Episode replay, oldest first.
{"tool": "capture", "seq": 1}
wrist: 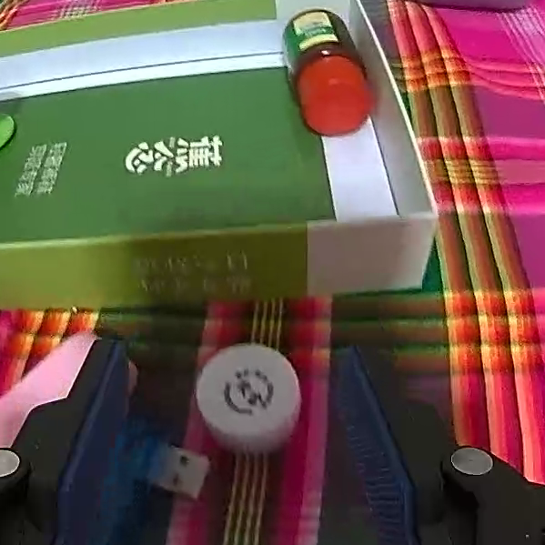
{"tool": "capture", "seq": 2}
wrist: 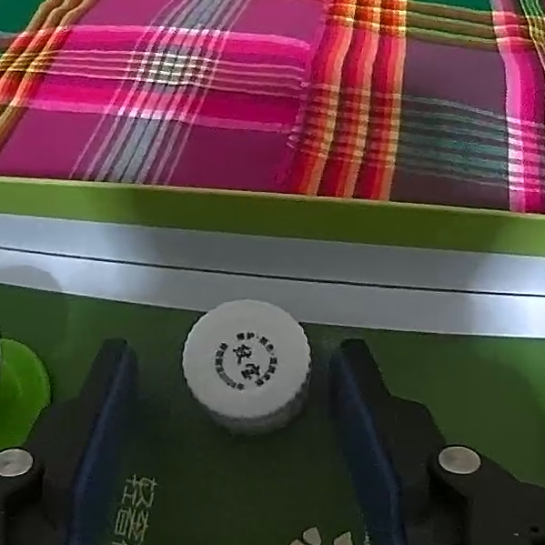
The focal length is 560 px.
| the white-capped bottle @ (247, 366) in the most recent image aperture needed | 2.7 cm |
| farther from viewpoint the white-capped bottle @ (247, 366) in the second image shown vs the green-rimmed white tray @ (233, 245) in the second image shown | the green-rimmed white tray |
